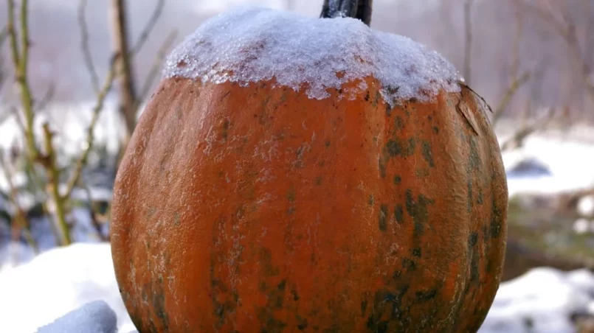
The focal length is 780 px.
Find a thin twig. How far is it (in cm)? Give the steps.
Pixel: (89, 131)
Opposite edges: (64, 199), (114, 57)
Apparent size = sqrt((114 - 64)^2 + (199 - 57)^2) = 151 px
Physical size: about 16.0 cm
Depth = focal length * physical size / apparent size = 780 * 16.0 / 151 = 82.6 cm
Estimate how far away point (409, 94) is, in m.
0.508
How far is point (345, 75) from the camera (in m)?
0.496
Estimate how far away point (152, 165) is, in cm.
52.0
